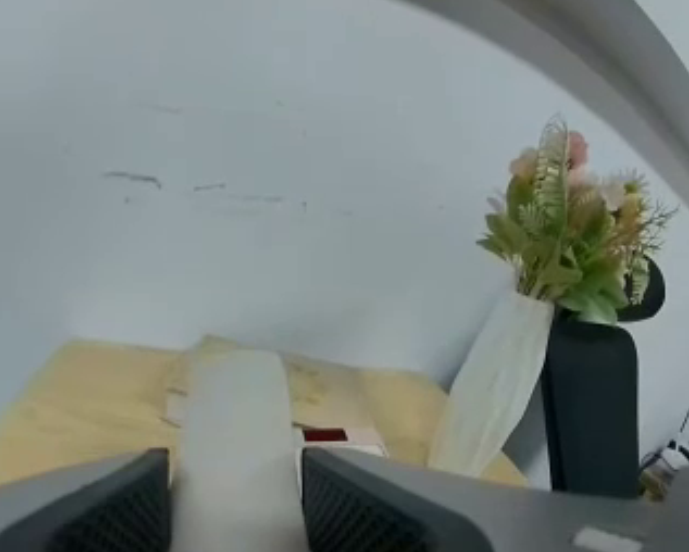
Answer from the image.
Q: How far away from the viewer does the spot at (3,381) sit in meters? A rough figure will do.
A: 0.34 meters
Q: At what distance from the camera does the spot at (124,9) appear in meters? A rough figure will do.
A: 0.32 meters
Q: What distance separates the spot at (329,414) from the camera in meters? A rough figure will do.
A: 0.34 meters
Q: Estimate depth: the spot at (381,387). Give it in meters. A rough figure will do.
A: 0.52 meters
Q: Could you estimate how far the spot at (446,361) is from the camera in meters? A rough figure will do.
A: 0.65 meters
